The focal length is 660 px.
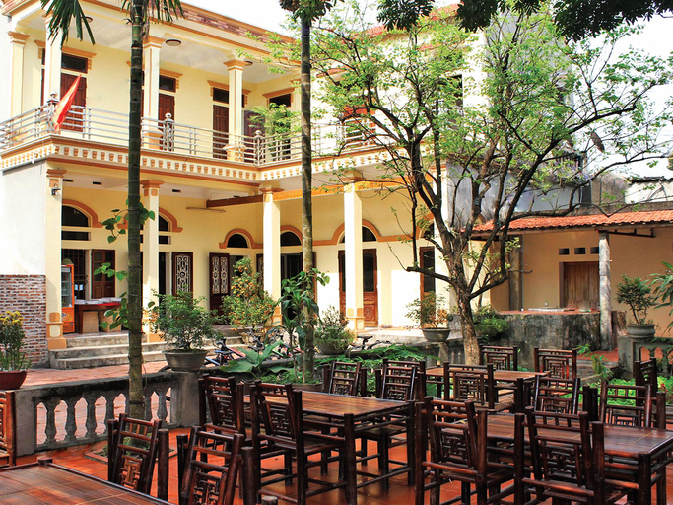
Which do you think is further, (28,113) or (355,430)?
(28,113)

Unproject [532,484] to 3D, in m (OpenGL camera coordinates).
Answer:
(1.08, -1.28, -3.64)

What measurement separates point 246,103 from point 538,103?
12.2 m

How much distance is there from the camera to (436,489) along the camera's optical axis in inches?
159

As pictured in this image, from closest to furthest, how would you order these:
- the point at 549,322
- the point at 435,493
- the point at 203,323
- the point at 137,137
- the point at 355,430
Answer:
the point at 435,493 → the point at 355,430 → the point at 137,137 → the point at 203,323 → the point at 549,322

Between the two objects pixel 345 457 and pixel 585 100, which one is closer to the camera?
pixel 345 457

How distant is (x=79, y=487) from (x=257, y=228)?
1762 centimetres

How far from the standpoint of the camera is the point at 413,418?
505 centimetres

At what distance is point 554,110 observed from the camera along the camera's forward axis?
8562 millimetres

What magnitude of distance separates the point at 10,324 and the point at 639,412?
7404 mm

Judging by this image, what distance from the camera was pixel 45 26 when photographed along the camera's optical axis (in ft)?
49.3

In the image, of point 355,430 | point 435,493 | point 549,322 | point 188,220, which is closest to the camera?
point 435,493

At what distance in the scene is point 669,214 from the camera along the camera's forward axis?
41.8 feet

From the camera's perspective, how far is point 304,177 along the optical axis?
762cm

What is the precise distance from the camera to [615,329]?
13419 millimetres

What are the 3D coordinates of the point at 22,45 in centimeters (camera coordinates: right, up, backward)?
(-722, 475, -1544)

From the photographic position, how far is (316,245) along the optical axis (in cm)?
1905

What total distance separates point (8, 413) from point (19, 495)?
7.52 feet

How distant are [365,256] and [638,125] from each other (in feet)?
32.2

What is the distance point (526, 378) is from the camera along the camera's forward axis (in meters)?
6.25

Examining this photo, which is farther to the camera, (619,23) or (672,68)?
(672,68)

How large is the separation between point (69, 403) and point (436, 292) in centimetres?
948

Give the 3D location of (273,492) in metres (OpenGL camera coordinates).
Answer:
(-0.45, -1.73, -4.80)
